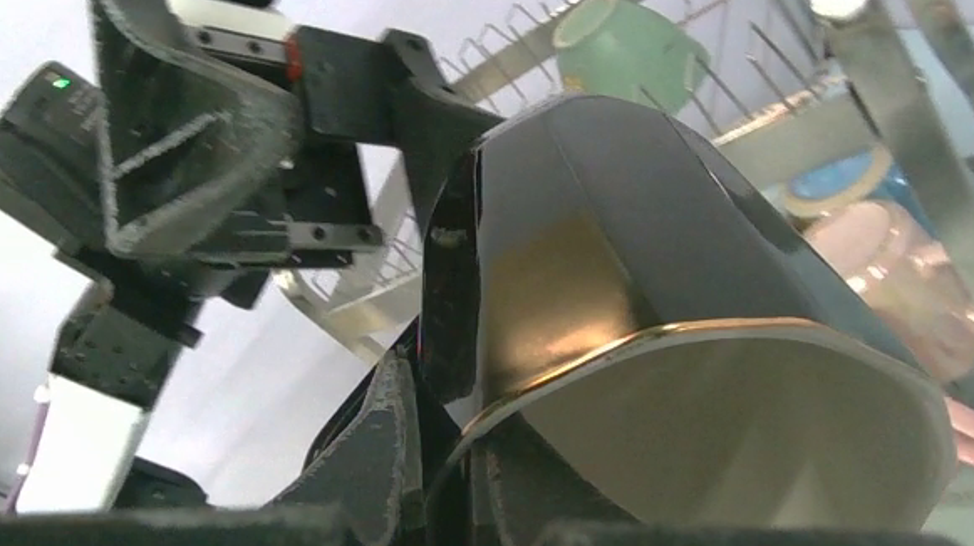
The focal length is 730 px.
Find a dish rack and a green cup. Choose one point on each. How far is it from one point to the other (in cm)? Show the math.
Dish rack: at (787, 113), depth ≈ 28.3 cm
Green cup: at (629, 56), depth ≈ 38.9 cm
Gap across the image ≈ 6.7 cm
Depth gap = 38.9 - 28.3 = 10.6 cm
Distance = sqrt(gap across the image^2 + depth gap^2) = sqrt(6.7^2 + 10.6^2) = 12.5 cm
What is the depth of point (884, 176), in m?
0.51
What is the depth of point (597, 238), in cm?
11.8
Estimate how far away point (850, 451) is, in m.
0.14
